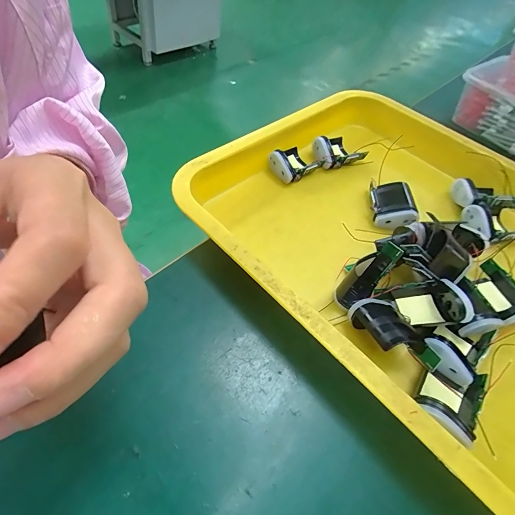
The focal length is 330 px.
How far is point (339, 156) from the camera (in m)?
0.34
